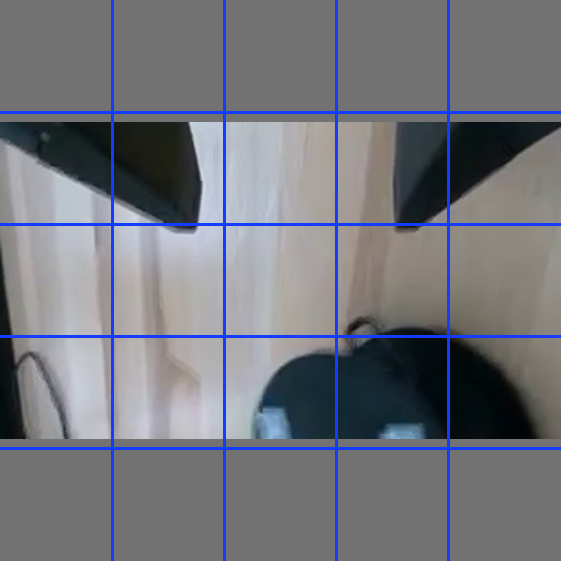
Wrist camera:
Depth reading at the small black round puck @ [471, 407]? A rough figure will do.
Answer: approx. 13cm
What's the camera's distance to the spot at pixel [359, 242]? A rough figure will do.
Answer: approx. 16cm
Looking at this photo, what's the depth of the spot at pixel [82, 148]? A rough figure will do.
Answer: approx. 7cm
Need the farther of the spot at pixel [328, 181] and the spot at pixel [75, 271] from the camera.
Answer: the spot at pixel [75, 271]
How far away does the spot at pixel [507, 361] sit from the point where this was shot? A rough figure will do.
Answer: approx. 13cm
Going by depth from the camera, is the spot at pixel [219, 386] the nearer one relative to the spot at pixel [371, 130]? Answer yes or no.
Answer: no
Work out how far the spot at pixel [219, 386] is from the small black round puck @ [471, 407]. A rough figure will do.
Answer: approx. 12cm
